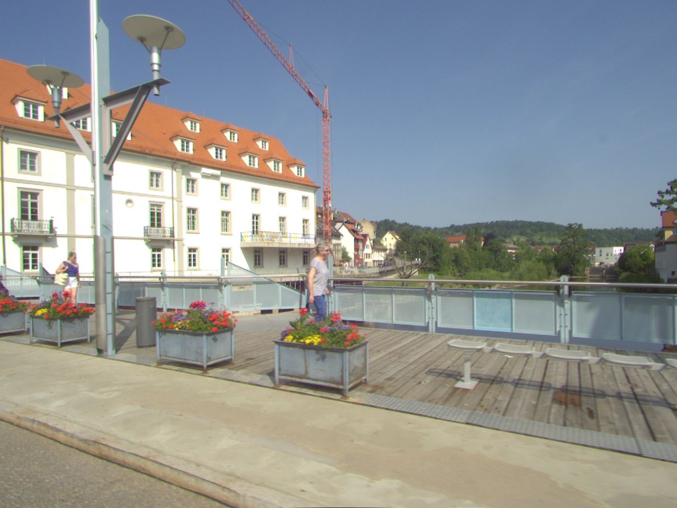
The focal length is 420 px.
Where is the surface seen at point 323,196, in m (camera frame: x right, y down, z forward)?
(-2.70, -10.28, 77.65)

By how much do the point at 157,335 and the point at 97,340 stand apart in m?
1.34

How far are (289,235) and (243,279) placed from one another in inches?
1490

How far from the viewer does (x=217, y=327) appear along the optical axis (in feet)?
17.3

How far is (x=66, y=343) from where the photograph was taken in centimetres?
720

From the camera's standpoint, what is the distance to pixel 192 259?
128 feet

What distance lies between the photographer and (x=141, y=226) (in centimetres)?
3506

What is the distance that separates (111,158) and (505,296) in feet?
22.4

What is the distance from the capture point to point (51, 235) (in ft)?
97.1

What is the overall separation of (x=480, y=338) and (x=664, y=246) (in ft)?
293

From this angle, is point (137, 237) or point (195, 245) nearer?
point (137, 237)

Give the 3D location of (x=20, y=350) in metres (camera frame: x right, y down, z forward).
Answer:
(-5.11, 1.49, 6.66)

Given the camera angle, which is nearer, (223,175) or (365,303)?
(365,303)

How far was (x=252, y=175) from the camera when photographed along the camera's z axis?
4398 cm

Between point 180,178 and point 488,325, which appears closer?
point 488,325

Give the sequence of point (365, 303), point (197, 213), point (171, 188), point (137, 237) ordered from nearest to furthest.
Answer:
point (365, 303), point (137, 237), point (171, 188), point (197, 213)

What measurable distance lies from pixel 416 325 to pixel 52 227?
30.9 metres

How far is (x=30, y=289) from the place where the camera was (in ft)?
55.9

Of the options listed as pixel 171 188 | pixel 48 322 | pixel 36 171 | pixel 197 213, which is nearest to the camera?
pixel 48 322

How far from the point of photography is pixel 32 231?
28.7 m

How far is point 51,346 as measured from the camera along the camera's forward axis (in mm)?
7012

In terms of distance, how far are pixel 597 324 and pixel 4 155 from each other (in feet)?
115

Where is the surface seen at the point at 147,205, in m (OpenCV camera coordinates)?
(-16.26, -3.92, 35.48)
